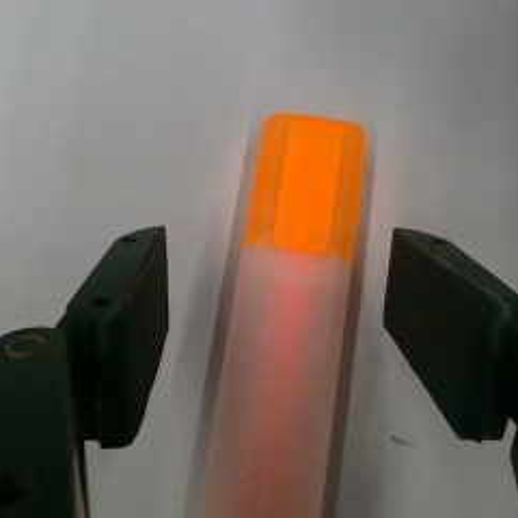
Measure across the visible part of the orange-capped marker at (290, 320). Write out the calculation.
Actual span ≈ 2.5 cm
Opposite edges: (232, 313), (341, 327)
Span in pixels = √((341 − 232)² + (327 − 313)²) = 110 px
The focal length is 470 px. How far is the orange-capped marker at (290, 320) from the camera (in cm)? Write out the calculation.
Distance from the camera = focal length × actual span ÷ span in pixels = 470 × 2.5 ÷ 110 = 10.7 cm
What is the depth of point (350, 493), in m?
0.109
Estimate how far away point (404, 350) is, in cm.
9.3
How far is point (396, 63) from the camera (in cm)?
13.6
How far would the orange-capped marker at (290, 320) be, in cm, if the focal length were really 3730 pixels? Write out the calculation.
Distance from the camera = focal length × actual span ÷ span in pixels = 3730 × 2.5 ÷ 110 = 84.8 cm
